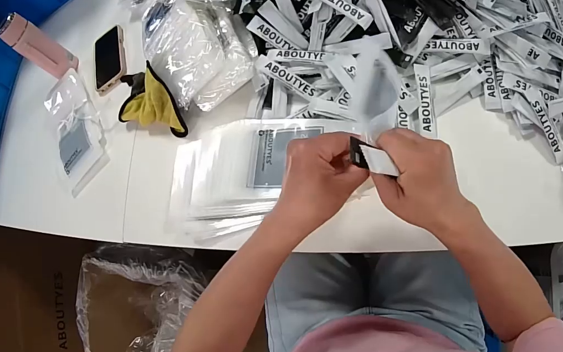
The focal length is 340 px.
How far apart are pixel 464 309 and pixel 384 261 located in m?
0.171

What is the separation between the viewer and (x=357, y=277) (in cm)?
58.7

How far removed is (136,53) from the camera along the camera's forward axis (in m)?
0.656

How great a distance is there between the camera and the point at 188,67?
0.495 metres

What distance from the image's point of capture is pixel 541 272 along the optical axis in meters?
0.466

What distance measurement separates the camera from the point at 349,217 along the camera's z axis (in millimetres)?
443

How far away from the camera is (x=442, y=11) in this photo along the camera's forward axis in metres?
0.426

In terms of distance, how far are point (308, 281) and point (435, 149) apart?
0.367 m

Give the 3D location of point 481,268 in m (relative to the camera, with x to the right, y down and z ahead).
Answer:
(0.194, 0.093, 0.284)

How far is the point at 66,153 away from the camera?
0.597 metres

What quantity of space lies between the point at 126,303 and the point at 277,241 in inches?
27.28

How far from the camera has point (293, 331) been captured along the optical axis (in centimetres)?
53.9

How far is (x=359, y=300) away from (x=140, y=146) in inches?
18.53

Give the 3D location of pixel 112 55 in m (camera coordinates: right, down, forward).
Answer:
(-0.421, -0.286, 0.720)

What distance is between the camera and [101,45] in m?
0.725

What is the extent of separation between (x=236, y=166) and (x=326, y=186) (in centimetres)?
20.9

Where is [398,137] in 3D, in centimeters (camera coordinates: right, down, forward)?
(10.4, -3.4, 28.9)
